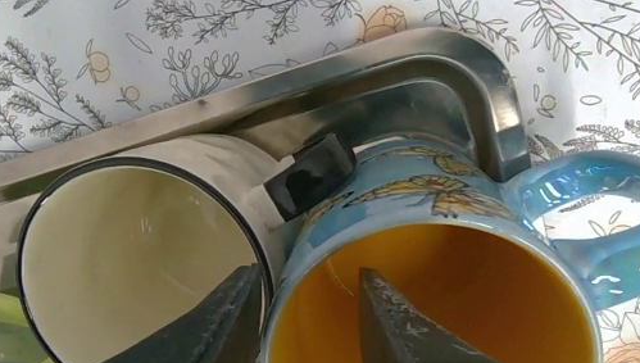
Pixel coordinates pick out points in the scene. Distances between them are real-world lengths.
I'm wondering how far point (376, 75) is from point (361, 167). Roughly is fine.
Roughly 0.05 metres.
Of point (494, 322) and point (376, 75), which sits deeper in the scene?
Farther: point (376, 75)
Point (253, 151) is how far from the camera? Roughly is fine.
About 0.23 metres from the camera.
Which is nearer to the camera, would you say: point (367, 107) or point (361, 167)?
That would be point (361, 167).
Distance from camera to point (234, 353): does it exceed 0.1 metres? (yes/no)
no
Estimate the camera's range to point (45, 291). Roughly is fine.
The depth is 0.19 metres.
